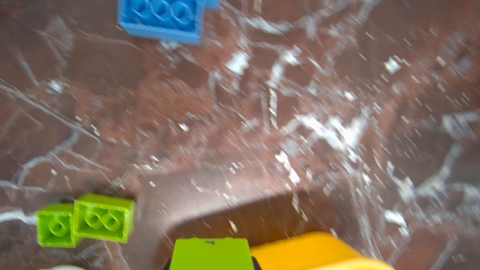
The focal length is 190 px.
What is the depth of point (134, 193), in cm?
20.4
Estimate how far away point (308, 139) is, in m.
0.203
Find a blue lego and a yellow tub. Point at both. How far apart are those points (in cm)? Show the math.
Blue lego: at (160, 13), depth ≈ 16.0 cm
Yellow tub: at (314, 260), depth ≈ 16.8 cm
Gap across the image ≈ 23.4 cm
Depth gap = 16.8 - 16.0 = 0.8 cm
Distance = √(gap across the image² + depth gap²) = √(23.4² + 0.8²) = 23.4 cm
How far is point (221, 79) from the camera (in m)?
0.189
